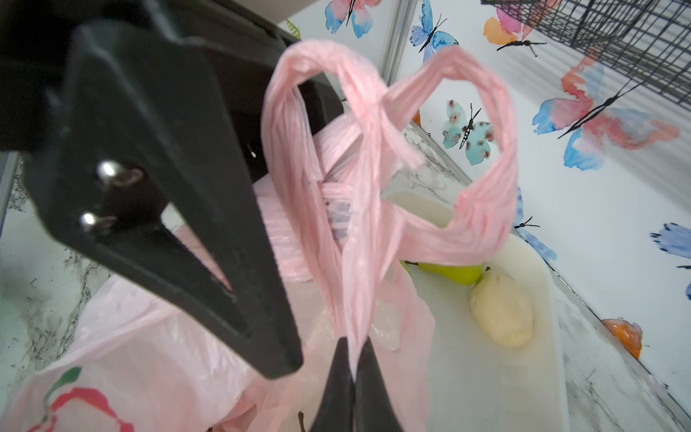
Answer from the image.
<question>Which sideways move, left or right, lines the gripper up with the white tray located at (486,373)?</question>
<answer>right</answer>
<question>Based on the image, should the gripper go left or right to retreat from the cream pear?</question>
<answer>left</answer>
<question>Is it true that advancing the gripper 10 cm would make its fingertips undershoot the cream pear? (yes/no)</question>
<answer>yes</answer>
